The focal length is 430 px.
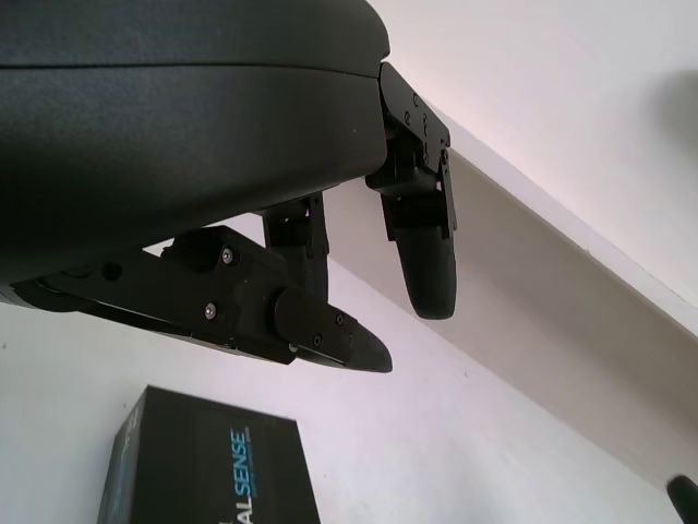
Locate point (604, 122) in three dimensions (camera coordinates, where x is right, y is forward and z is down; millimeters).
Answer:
(279, 463, -147)

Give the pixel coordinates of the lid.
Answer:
[208, 476]

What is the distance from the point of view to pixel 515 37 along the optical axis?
0.455 meters

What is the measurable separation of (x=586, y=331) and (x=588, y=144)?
0.711ft

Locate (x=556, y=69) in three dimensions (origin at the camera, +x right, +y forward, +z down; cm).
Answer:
(22.5, 45.8, -20.4)

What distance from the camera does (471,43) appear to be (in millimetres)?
453

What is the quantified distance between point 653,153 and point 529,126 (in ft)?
0.475

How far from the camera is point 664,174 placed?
0.469 meters

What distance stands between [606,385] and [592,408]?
0.035 metres

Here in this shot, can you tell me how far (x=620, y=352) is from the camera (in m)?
0.516

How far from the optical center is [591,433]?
0.543m

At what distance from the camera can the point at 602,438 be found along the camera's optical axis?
0.545 metres

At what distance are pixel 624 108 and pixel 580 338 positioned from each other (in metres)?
0.266

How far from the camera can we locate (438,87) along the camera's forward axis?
45.1cm

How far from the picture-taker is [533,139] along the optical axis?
45.8 cm
